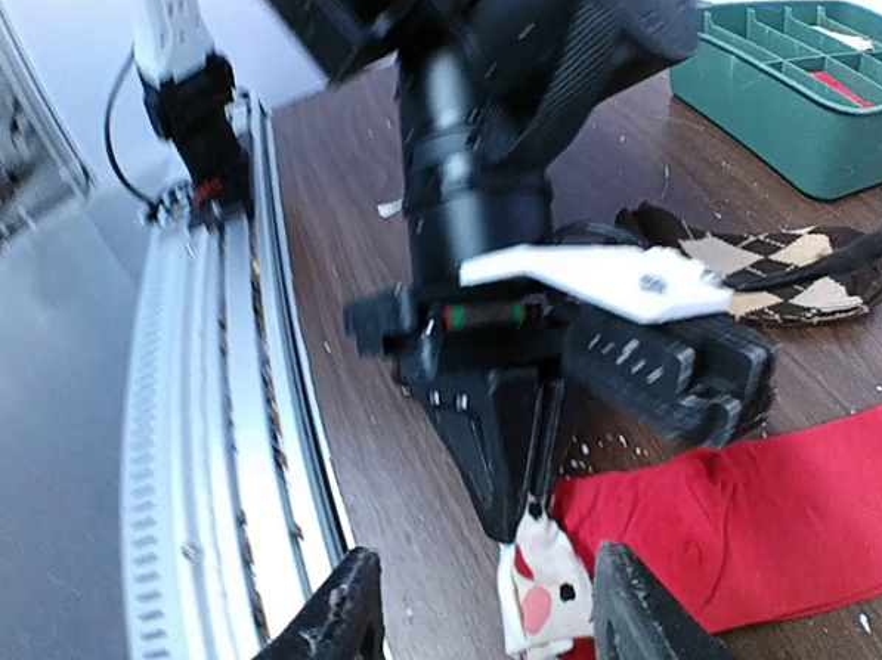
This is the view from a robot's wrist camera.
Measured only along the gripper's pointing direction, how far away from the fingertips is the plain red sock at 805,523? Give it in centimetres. 5.4 cm
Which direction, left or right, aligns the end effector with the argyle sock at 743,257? right
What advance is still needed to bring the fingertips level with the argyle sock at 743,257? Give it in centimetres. 20.2 cm
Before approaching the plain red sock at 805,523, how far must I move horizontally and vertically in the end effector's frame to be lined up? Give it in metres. right: 0.137 m, down: 0.066 m
